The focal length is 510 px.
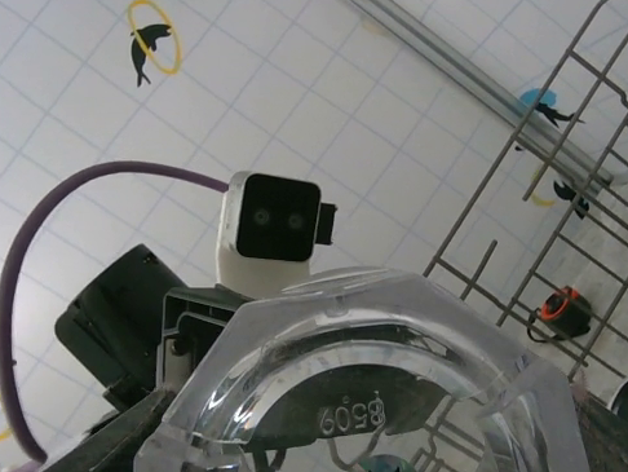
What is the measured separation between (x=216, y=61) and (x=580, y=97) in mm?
513

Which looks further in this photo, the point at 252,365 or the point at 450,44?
the point at 450,44

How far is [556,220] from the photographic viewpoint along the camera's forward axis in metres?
0.78

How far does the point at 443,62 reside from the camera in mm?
743

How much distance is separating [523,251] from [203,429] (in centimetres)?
77.6

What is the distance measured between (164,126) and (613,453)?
73.9 cm

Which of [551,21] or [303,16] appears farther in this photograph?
[303,16]

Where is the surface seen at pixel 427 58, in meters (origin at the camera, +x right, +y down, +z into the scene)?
(0.172, -0.268, 0.751)

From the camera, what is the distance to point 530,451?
7.9 centimetres

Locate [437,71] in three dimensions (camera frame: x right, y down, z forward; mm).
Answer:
(192, -255, 768)

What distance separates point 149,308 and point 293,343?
21.6 cm

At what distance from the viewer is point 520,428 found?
81 millimetres

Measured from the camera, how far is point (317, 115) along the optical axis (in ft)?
2.48

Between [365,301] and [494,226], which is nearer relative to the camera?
[365,301]

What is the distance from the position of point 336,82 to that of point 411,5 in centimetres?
15.3

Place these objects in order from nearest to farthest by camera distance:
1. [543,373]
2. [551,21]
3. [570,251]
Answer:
[543,373] → [551,21] → [570,251]

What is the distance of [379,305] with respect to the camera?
0.09 meters

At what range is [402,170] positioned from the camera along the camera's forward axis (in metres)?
0.76

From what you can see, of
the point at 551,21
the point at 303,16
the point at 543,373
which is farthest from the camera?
the point at 303,16

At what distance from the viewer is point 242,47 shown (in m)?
0.75

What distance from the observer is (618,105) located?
613 mm

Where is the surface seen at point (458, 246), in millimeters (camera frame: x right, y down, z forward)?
(223, 16, 768)

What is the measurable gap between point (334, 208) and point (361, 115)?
524 mm
